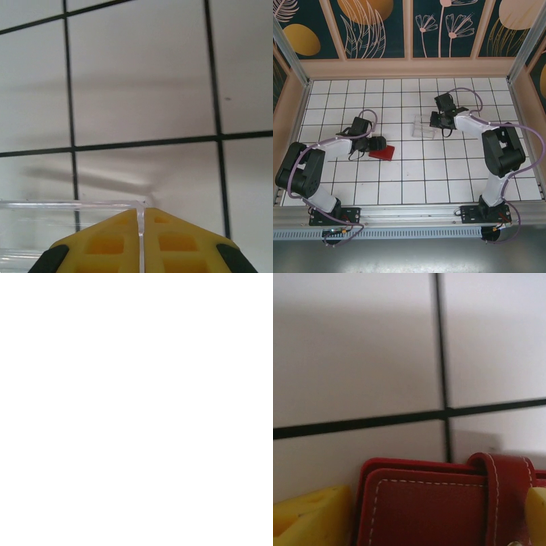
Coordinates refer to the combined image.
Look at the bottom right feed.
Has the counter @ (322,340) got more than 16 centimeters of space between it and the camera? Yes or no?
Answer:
no
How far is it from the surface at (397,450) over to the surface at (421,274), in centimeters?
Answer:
7 centimeters
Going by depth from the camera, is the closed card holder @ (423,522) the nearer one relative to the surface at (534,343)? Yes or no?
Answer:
yes
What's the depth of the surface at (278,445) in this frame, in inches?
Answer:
4 inches
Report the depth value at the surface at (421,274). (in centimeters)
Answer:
10 centimeters
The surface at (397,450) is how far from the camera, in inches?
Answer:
4 inches
